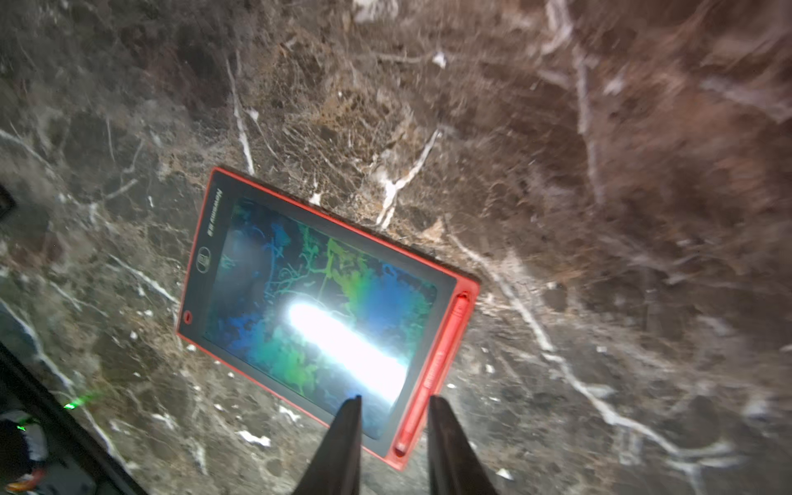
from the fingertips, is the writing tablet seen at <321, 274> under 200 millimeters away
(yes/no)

yes

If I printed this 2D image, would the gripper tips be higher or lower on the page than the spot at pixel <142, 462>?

higher

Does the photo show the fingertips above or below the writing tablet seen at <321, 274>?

below

